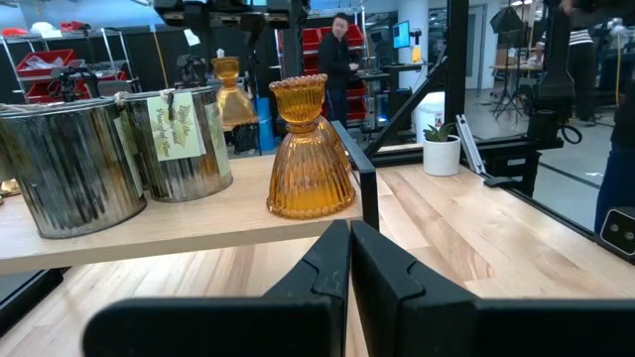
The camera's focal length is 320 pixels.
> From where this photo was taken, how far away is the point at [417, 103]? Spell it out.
seventy-four centimetres
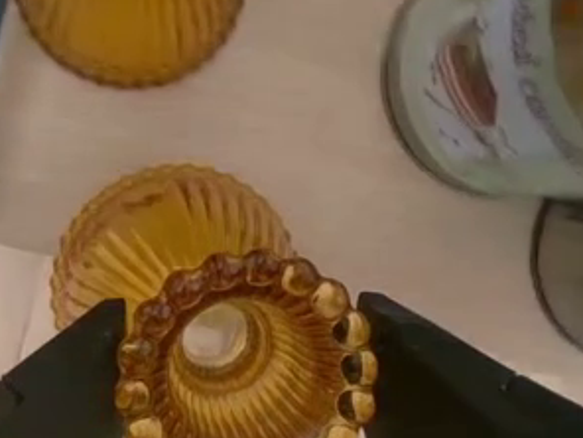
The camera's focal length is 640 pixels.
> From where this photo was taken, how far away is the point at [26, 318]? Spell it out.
thirty-two centimetres
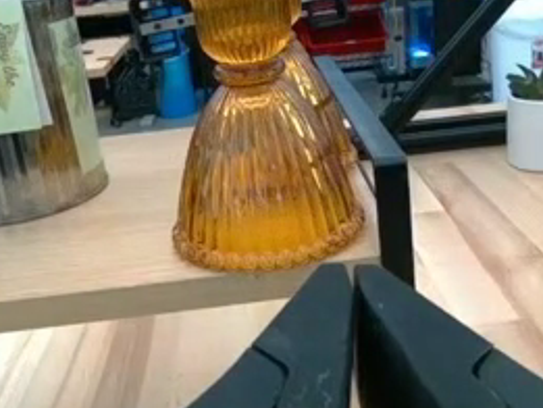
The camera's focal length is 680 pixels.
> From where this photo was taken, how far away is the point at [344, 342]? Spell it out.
eight centimetres
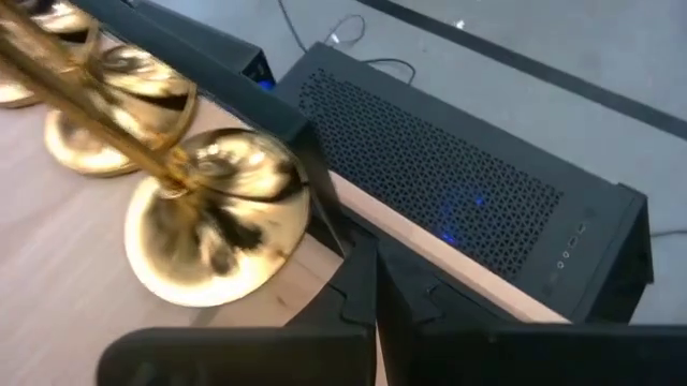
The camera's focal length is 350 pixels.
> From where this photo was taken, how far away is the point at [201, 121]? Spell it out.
fifteen centimetres
